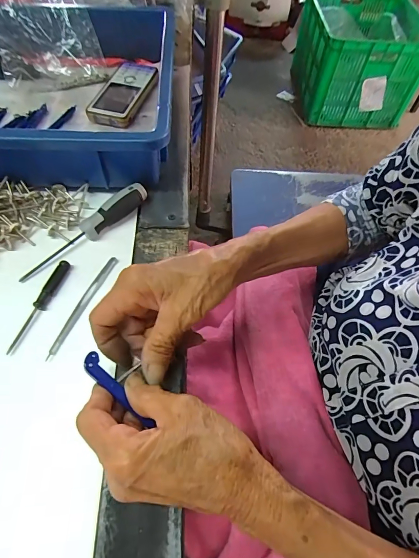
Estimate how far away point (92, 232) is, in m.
0.326
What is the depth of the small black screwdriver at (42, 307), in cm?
29.7
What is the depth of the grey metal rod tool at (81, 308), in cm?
30.0
